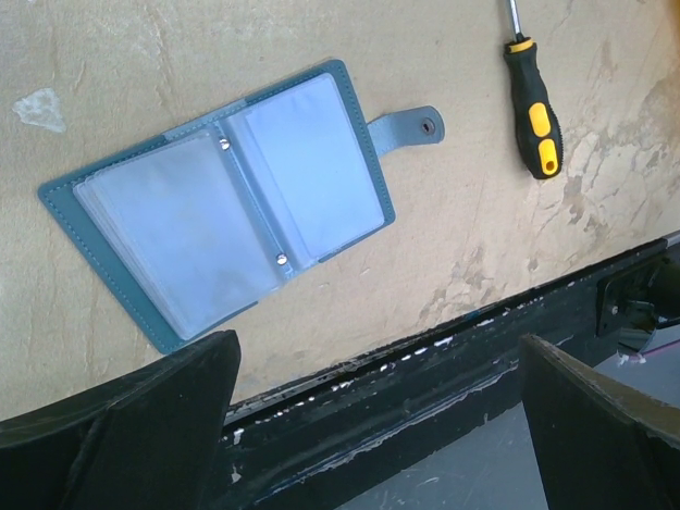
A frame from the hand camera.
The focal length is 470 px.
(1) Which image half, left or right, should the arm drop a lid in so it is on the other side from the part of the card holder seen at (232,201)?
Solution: right
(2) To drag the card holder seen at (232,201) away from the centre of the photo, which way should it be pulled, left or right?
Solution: left
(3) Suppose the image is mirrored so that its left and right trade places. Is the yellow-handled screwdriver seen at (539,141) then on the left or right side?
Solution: left
